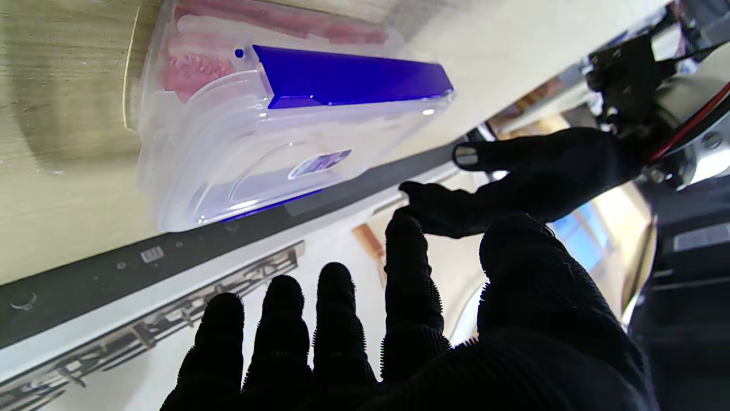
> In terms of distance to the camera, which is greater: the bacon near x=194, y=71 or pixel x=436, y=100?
I think pixel x=436, y=100.
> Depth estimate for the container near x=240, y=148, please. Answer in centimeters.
About 14.1 cm from the camera.
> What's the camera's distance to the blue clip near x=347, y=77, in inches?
6.0 in or so.
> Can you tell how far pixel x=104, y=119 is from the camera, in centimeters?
18.7 cm or so.
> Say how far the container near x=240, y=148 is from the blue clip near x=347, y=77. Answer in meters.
It comes to 0.062 m.
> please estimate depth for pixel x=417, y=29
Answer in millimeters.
Pixel x=417, y=29 sits about 262 mm away.
